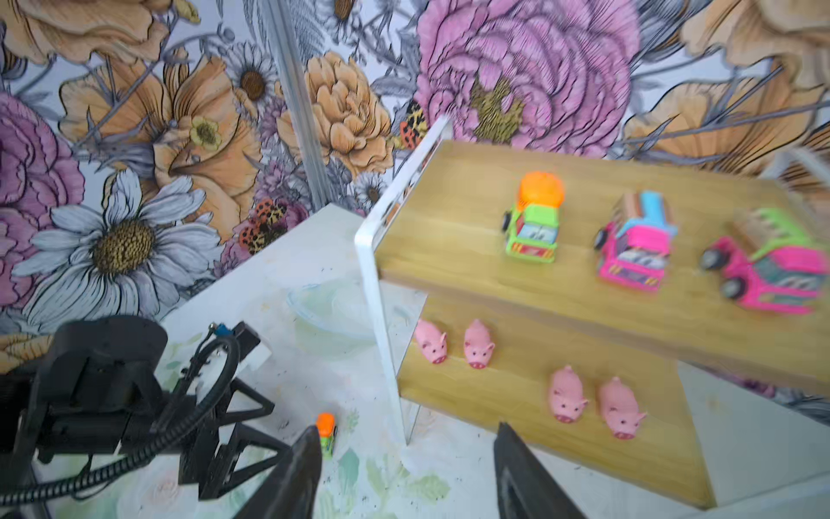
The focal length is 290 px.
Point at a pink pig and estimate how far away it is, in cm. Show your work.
Position in the image: (618, 402)
Opposite edges: (604, 419), (635, 399)
Size in the image = sqrt((635 - 604)^2 + (419 - 399)^2) = 37 px
Physical size: about 3.3 cm
Distance from the camera = focal length * physical size / size in the image = 290 * 3.3 / 37 = 25.9 cm
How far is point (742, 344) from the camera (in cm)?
14.6
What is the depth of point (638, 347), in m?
0.16
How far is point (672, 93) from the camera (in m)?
0.35
